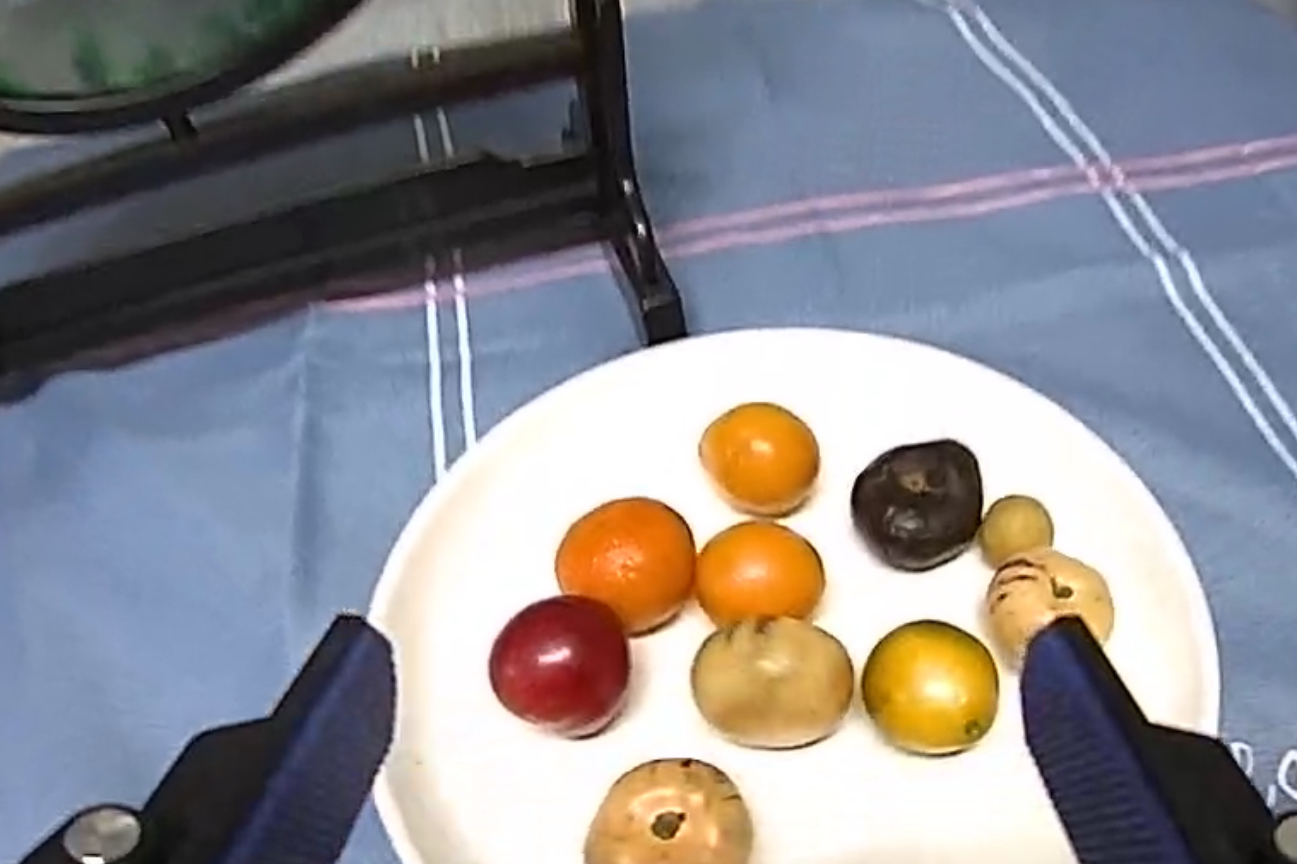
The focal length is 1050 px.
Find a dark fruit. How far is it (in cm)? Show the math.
Pixel: (919, 503)
Edges: (853, 518), (983, 497)
Span in pixels = √((983 − 853)² + (518 − 497)²) = 132 px
True span ≈ 4.3 cm
Distance from the camera = focal length × true span / span in pixels = 1050 × 4.3 / 132 = 34.2 cm
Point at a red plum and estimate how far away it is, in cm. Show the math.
Pixel: (560, 666)
Edges: (488, 667), (630, 667)
Span in pixels = 630 − 488 = 142 px
True span ≈ 4.0 cm
Distance from the camera = focal length × true span / span in pixels = 1050 × 4.0 / 142 = 29.6 cm
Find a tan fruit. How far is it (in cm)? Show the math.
Pixel: (774, 680)
Edges: (690, 684), (854, 684)
Span in pixels = 854 − 690 = 164 px
True span ≈ 4.6 cm
Distance from the camera = focal length × true span / span in pixels = 1050 × 4.6 / 164 = 29.5 cm
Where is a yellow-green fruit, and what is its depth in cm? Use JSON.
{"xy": [931, 688], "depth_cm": 27.1}
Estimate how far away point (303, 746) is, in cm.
8.9
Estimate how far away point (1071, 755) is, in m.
0.101
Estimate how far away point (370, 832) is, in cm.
28.1
